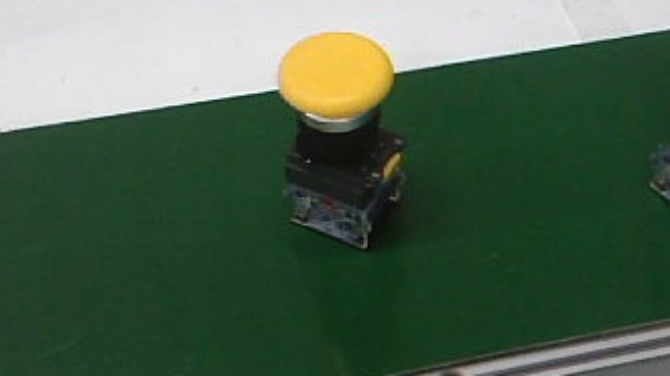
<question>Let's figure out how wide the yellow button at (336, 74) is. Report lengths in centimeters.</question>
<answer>approx. 3.7 cm</answer>
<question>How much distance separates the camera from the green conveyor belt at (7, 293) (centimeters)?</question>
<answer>approx. 35.7 cm</answer>
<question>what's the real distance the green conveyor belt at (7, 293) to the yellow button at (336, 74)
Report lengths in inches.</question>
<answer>approx. 5.7 in</answer>
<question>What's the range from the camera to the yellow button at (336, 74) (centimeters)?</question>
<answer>approx. 32.4 cm</answer>
